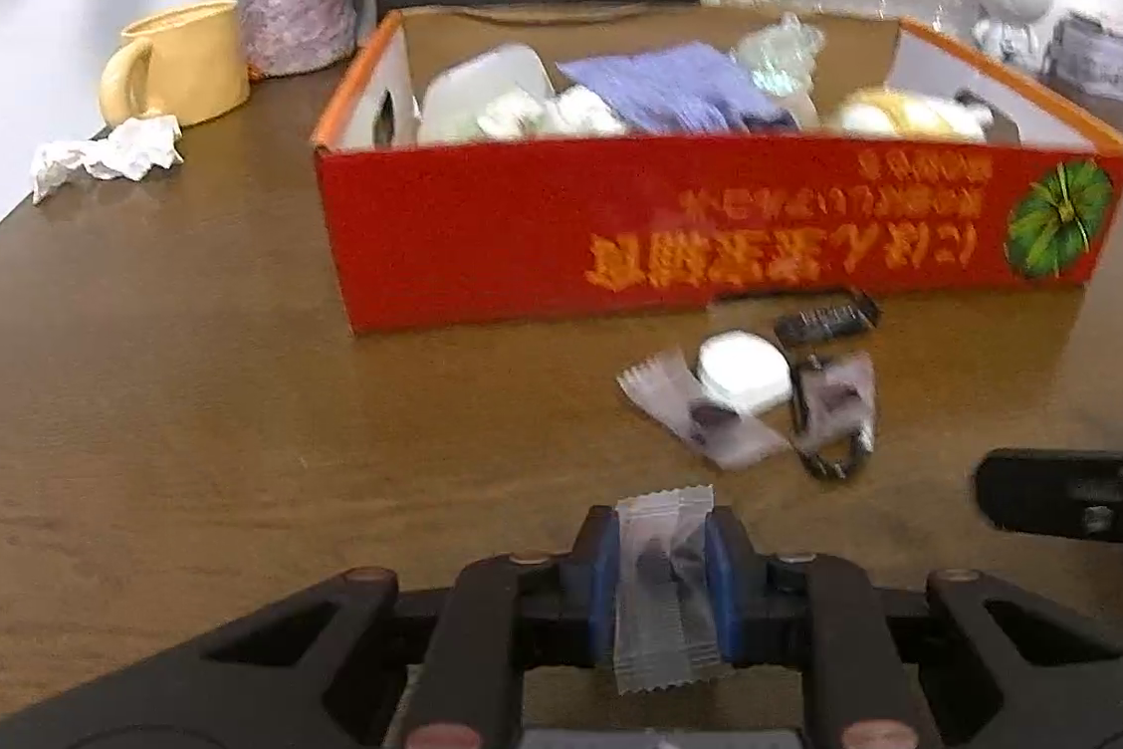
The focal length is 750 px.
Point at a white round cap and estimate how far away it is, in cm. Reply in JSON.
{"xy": [743, 370], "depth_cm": 23.5}
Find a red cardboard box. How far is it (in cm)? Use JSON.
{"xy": [544, 225], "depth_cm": 24.1}
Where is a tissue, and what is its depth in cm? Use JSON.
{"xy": [139, 144], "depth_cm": 36.9}
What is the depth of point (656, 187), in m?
0.24
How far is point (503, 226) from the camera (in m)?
0.24
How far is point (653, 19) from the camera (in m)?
0.42
